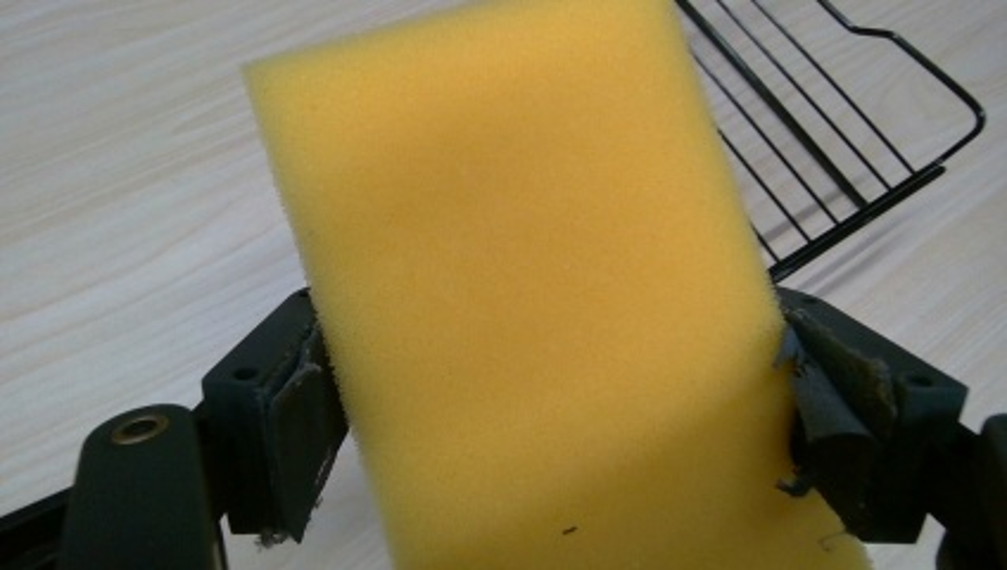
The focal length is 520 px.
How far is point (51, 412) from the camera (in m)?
0.193
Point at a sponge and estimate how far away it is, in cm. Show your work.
Location: (542, 290)
Edges: (341, 381), (756, 254)
Span in pixels = sqrt((756 - 341)**2 + (381 - 254)**2) = 434 px
True span ~ 6.8 cm
Depth = focal length * true span / span in pixels = 520 * 6.8 / 434 = 8.1 cm
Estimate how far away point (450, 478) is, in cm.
7.3
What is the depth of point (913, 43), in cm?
30.8
